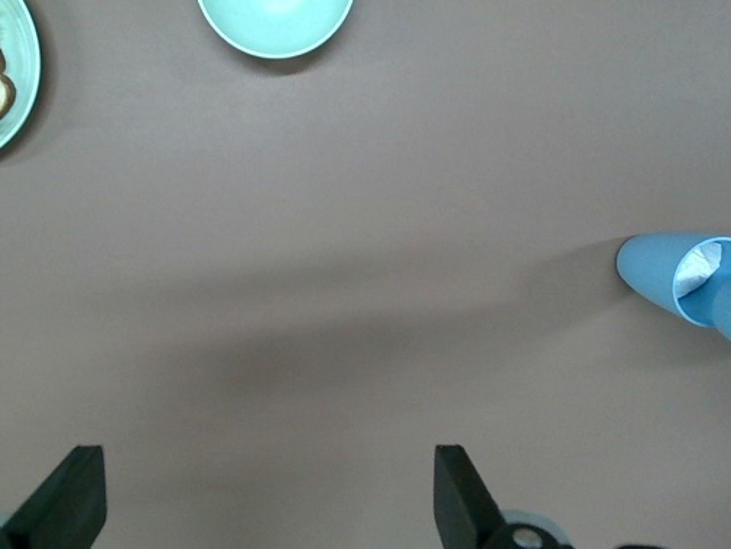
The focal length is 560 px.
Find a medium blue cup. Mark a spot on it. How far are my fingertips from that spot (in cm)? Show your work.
Where the fingertips would meet: pixel (271, 457), depth ≈ 16.4 cm
Medium blue cup: pixel (650, 260), depth ≈ 50.6 cm
Ahead = object depth − fingertip depth = 50.6 − 16.4 = 34.2 cm
Right of the fingertips ≈ 32.4 cm
Down from the fingertips ≈ -4.9 cm
Straight-line distance = √(ahead² + right² + down²) = √(34.2² + 32.4² + (-4.9)²) = 47.4 cm
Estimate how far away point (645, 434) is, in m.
0.60
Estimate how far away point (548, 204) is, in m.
0.55
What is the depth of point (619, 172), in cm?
55.1
